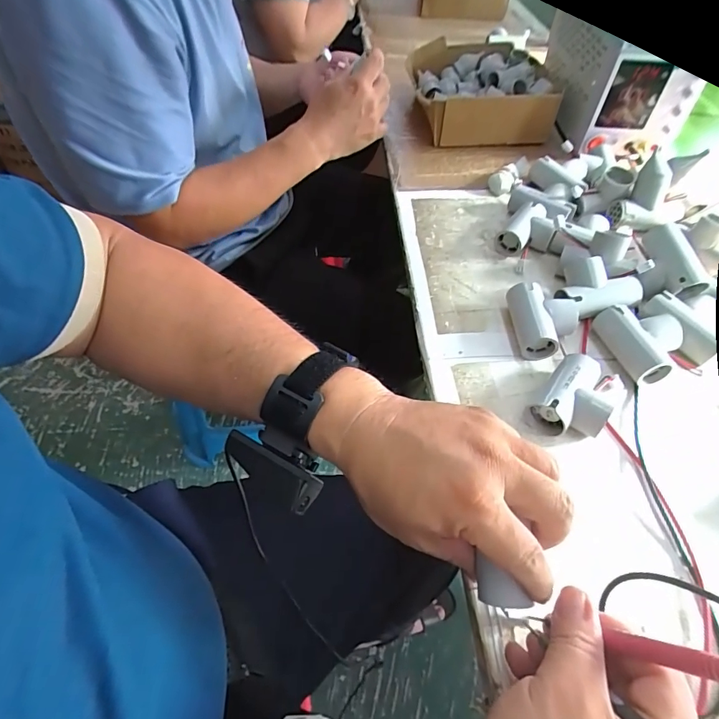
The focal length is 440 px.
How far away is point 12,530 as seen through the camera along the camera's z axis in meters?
0.18

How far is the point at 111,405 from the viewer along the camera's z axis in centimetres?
123.1

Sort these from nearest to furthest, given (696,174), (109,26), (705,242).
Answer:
(109,26) → (705,242) → (696,174)

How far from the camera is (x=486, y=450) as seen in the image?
238mm

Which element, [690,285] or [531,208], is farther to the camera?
[531,208]

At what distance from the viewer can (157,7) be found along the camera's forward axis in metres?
0.42

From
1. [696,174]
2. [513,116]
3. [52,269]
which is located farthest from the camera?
[513,116]

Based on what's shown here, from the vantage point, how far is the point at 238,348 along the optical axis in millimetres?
282

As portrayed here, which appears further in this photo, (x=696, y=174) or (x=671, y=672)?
(x=696, y=174)

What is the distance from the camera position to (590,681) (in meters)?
0.20

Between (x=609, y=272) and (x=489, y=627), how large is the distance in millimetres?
363

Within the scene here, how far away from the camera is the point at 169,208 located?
0.54 meters

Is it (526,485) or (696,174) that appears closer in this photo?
(526,485)

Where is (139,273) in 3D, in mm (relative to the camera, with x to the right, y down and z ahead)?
(-146, -57, 289)

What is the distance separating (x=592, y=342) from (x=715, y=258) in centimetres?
18.5

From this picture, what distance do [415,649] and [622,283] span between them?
0.83 metres

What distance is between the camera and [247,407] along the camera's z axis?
0.949 feet

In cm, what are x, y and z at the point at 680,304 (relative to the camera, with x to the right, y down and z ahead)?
(31.1, -5.4, 42.6)

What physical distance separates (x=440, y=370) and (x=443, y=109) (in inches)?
16.77

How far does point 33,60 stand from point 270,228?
369 millimetres

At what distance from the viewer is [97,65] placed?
16.67 inches

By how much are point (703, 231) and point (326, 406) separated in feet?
1.58

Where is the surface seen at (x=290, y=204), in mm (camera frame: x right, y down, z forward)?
(-126, -280, 792)
